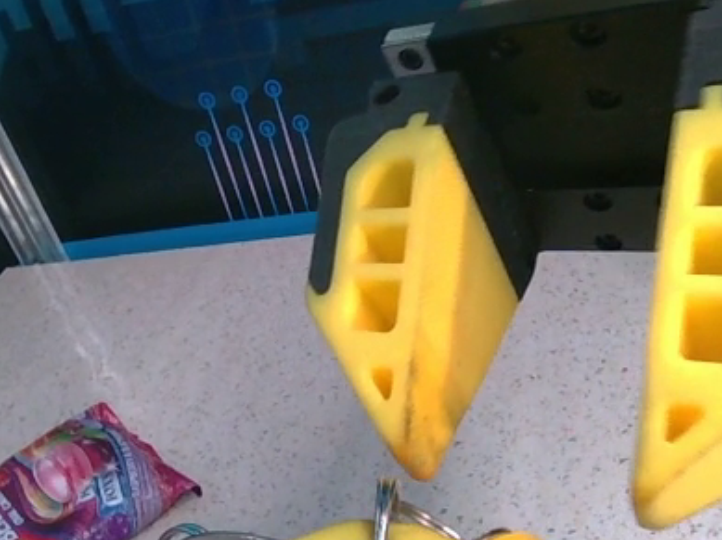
what is distance of pixel <286, 199> to the camera
Answer:
Depth: 783 millimetres.
Which is nearest the camera out of pixel <210, 399> and pixel <353, 15>?
Answer:
Going with pixel <210, 399>.
What's the distance from my viewpoint to pixel <143, 91>?
Answer:
Close to 753 millimetres.
Pixel <145, 474> is how far from the camera?
Answer:
Estimated at 429 millimetres.
does pixel <550, 71> exceed 300 millimetres in distance from the camera
Return a boolean.
Answer:
False
